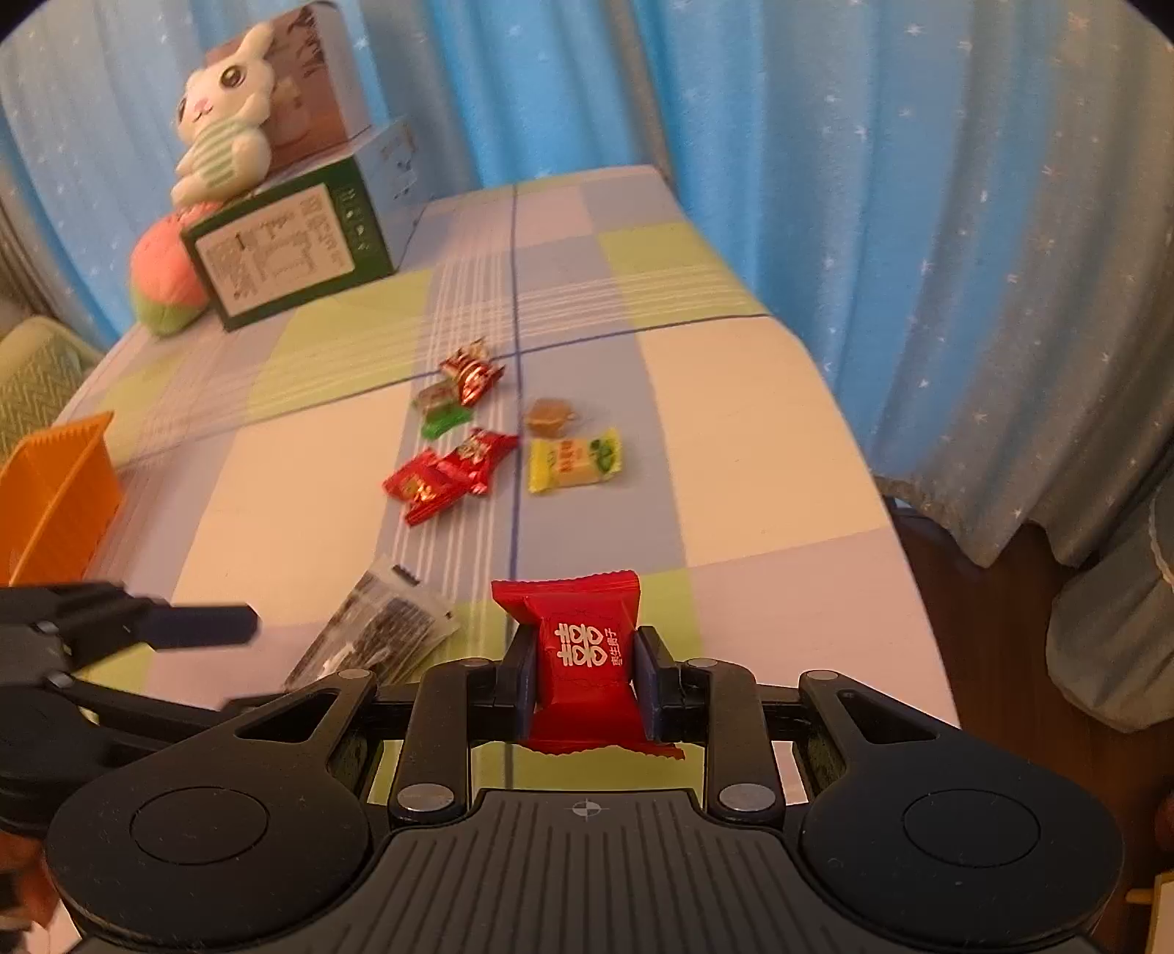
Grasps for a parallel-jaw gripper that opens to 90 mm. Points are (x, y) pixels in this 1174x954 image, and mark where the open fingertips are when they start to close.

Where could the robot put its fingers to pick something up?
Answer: [[421, 434], [475, 537]]

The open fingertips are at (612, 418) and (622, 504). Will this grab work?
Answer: Yes

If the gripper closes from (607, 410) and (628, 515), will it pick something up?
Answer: Yes

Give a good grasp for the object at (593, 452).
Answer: [[577, 508], [587, 423]]

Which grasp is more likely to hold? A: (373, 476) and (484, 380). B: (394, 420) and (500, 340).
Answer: B

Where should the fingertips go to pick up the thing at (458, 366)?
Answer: [[409, 429], [497, 343]]

